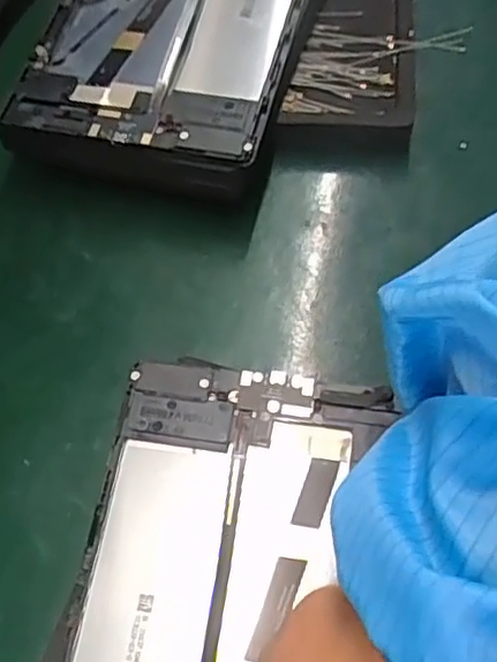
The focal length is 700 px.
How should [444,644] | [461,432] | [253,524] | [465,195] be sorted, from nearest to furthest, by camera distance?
1. [444,644]
2. [461,432]
3. [253,524]
4. [465,195]

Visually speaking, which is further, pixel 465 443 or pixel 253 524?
pixel 253 524

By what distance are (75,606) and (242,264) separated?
0.21 m

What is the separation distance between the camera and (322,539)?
0.31m

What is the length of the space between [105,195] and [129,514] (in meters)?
0.20

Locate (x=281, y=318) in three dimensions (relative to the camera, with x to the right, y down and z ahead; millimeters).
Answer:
(18, -6, 389)

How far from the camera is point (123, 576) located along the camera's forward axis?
30.5 centimetres

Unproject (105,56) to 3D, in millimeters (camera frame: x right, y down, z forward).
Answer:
(-88, -166, 431)

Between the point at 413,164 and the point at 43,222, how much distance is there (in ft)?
0.75

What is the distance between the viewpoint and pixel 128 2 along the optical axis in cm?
45.5

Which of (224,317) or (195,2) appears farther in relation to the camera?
(195,2)

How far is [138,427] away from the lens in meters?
0.34

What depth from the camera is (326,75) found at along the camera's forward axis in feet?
1.50

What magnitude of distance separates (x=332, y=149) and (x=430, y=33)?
4.06 inches

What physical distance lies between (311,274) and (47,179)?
7.05 inches

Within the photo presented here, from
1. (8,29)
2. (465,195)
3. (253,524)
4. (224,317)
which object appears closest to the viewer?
(253,524)

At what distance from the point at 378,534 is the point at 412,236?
0.791ft

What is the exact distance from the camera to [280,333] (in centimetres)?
38.4

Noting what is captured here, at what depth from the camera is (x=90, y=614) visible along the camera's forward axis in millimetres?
297

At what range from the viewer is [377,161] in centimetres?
44.2

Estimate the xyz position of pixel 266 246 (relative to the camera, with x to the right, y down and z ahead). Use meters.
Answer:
(0.010, -0.048, 0.413)

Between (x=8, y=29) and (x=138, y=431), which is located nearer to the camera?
(x=138, y=431)

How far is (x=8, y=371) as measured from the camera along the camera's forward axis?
1.229ft
